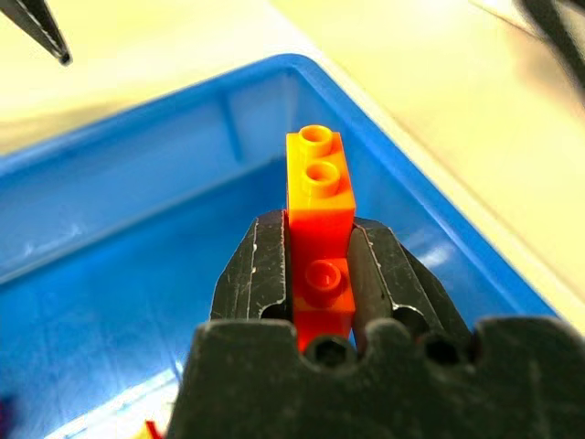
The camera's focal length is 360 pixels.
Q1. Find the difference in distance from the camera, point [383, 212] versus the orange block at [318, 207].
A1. around 5.6cm

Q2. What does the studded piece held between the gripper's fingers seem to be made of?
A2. Hard plastic

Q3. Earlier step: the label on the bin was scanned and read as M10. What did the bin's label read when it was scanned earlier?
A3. The bin's label read M10.

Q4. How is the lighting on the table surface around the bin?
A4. The table surface is brightly lit and looks washed out in places.

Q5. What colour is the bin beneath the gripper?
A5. Blue

